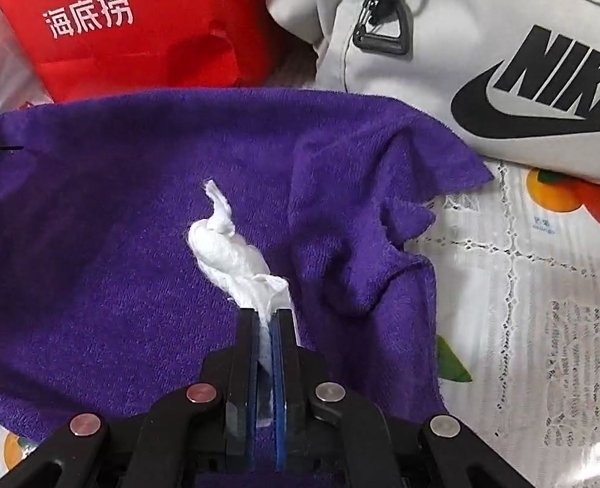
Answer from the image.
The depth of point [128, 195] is 21.3 centimeters.
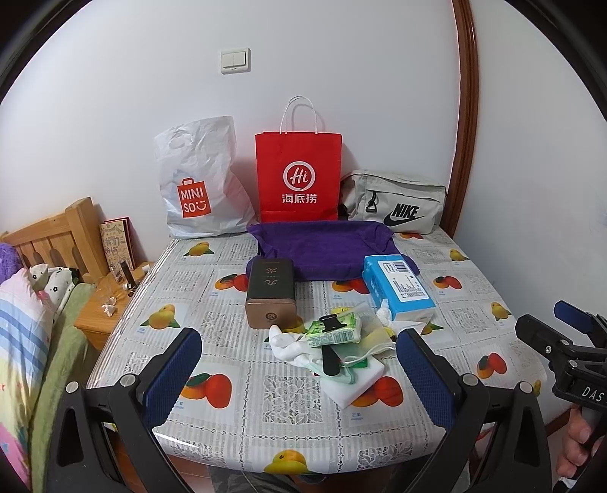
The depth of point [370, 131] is 64.3 centimeters.
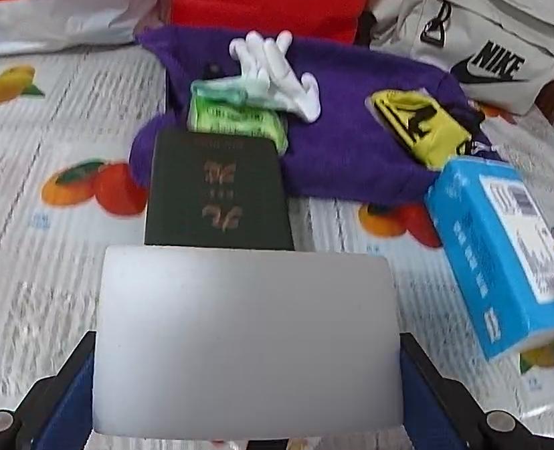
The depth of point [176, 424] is 8.6 centimeters.
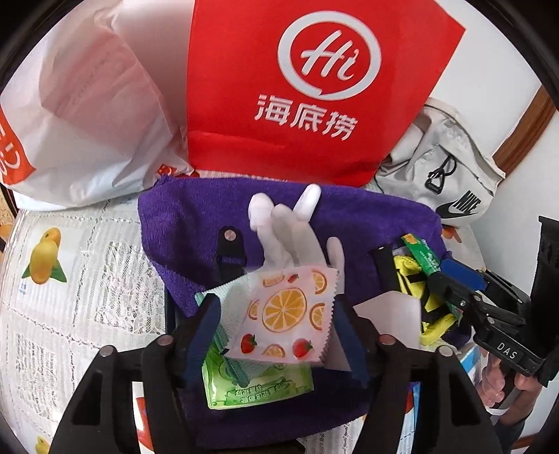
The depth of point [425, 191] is 24.9 centimeters.
